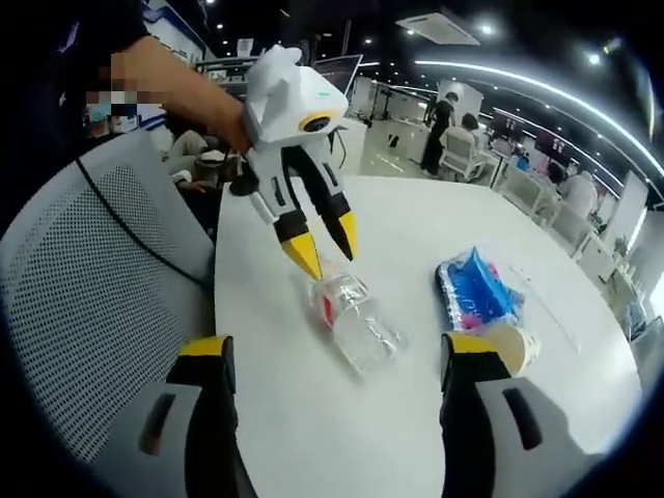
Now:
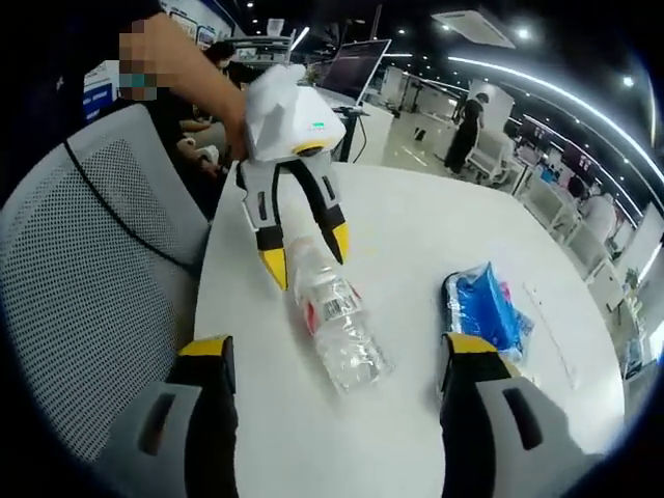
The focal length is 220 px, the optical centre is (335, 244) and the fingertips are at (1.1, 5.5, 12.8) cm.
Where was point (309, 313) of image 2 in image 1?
[326, 307]
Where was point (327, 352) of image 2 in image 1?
[345, 340]
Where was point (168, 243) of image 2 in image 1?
[178, 259]
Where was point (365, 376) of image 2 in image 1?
[382, 355]
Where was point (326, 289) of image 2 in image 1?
[338, 284]
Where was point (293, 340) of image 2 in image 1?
[312, 335]
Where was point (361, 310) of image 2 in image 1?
[370, 299]
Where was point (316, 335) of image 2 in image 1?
[334, 326]
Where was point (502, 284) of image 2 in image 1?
[489, 265]
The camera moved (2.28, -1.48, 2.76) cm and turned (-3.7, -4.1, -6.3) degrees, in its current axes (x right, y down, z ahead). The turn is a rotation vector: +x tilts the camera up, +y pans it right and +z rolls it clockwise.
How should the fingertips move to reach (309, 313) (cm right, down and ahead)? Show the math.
In image 1: (326, 307)
Lens distortion: small
Corrected for the turn = (326, 307) rotated by (3.7, 4.1, 6.3) degrees = (336, 291)
Parallax in x = 336 - 309 = 27 px
Pixels from centre = 336 - 335 = 1 px
Depth = (focal length * move right - pixels from centre * move ahead) / parallax = (220 * 2.28 - 1 * 2.76) / 27 = (501.6 - 2.76) / 27 = 498.84 / 27 = 18.5 cm
Right of the camera: about -2.3 cm
Down from the camera: about 6.1 cm
Offset = (right, down, depth) - fingertips = (-2.3, 6.1, 18.5) - (1.1, 5.5, 12.8) = (-3.4, 0.6, 5.7) cm
Between the fingers? no
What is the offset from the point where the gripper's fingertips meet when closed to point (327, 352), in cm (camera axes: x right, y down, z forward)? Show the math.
In image 1: (345, 340)
Lens distortion: too large to triangulate
Depth: about 17.3 cm
Right of the camera: about -0.7 cm
Down from the camera: about 9.3 cm
Offset = (right, down, depth) - fingertips = (-0.7, 9.3, 17.3) - (1.1, 5.5, 12.8) = (-1.8, 3.8, 4.5) cm
Between the fingers? no
